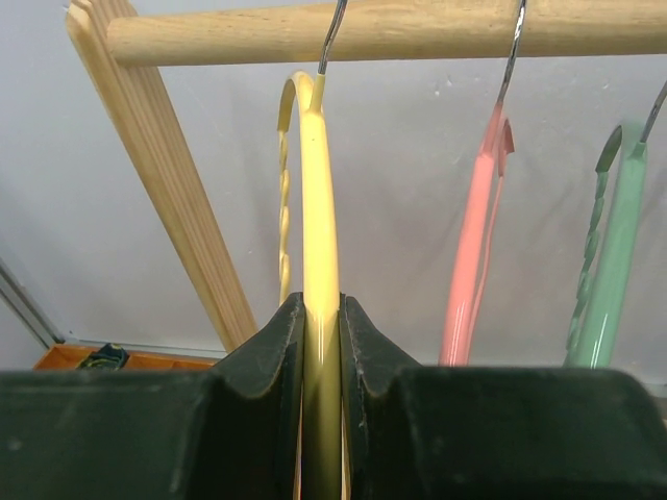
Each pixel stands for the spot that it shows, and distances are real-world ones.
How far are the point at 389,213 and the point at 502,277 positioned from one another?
7.34 inches

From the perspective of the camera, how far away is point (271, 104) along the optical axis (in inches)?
18.32

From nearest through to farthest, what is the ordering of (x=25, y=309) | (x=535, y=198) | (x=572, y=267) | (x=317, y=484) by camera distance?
(x=317, y=484)
(x=535, y=198)
(x=572, y=267)
(x=25, y=309)

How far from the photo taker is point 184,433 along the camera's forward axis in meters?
0.035

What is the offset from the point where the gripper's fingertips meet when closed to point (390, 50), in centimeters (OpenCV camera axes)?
(3.3, -12.0, 5.3)

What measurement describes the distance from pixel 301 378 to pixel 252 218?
477mm

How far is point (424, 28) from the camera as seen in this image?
0.631 feet

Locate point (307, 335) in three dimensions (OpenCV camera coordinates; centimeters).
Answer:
(-0.6, 2.4, 12.1)

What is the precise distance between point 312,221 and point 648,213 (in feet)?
1.629

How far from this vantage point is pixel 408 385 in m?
0.035

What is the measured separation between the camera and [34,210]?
2.063 ft

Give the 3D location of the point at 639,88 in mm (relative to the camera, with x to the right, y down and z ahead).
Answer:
(300, -161, 390)

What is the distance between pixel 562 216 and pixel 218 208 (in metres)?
0.443

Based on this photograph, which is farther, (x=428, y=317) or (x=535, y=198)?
(x=428, y=317)

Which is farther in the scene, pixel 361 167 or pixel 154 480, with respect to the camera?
pixel 361 167

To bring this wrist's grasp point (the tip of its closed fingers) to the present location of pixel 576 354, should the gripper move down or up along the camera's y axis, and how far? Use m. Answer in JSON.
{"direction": "down", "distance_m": 0.023}

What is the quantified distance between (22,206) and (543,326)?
817 millimetres

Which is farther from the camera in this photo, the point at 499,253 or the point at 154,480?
the point at 499,253

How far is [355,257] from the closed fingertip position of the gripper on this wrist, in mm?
439

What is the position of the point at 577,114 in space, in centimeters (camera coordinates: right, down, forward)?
(25.5, -14.4, 41.4)

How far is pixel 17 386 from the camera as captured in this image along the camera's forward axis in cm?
3.3

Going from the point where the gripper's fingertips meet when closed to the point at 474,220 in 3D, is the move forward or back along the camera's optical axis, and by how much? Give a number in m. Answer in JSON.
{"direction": "forward", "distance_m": 0.052}

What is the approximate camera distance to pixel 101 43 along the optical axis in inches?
9.47

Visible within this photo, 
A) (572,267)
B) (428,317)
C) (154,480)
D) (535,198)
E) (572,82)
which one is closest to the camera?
(154,480)

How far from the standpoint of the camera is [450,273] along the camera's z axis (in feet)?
1.885

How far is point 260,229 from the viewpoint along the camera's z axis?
22.97 inches

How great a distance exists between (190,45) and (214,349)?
0.643m
